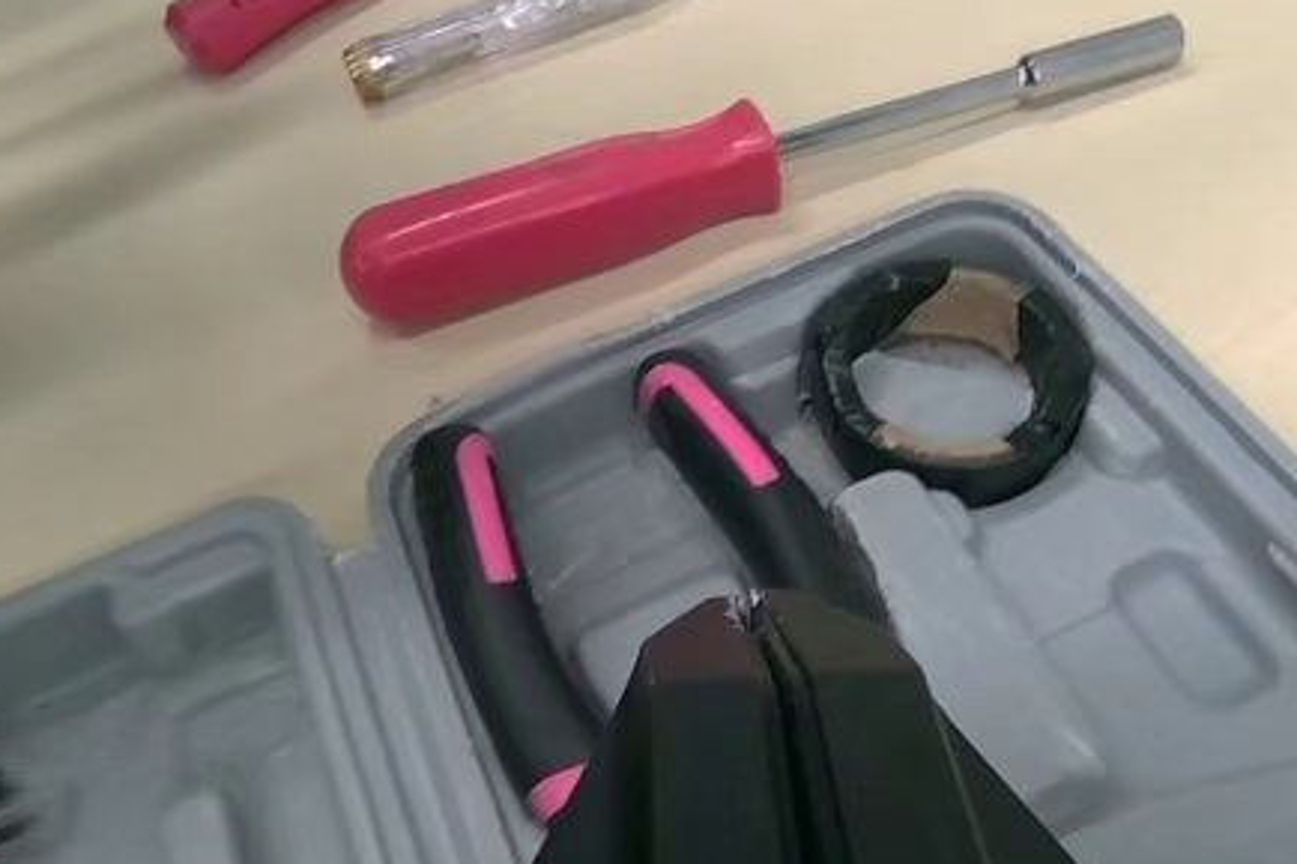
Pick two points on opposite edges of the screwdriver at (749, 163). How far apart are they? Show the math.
Actual size ≈ 19.1 cm
Endpoints: (345, 282), (1185, 36)
Apparent size = √((1185 - 345)² + (282 - 36)²) = 875 px
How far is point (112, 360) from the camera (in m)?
0.257
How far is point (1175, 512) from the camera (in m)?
0.179
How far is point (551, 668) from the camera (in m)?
0.168
